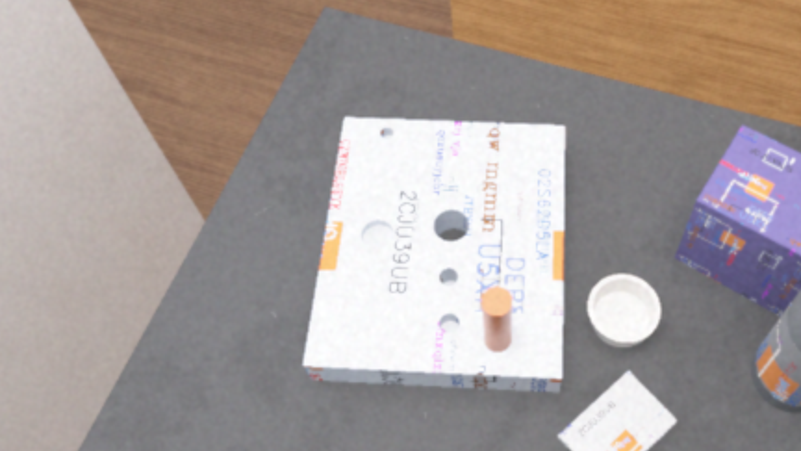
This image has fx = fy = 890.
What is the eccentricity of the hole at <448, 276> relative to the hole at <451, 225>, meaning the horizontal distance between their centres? 40 millimetres
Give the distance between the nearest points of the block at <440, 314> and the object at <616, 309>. 19 millimetres
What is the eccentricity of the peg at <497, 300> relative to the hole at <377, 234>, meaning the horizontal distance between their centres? 116 millimetres
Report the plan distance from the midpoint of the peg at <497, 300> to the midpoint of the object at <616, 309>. 91 millimetres
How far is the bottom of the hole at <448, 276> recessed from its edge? 23 millimetres
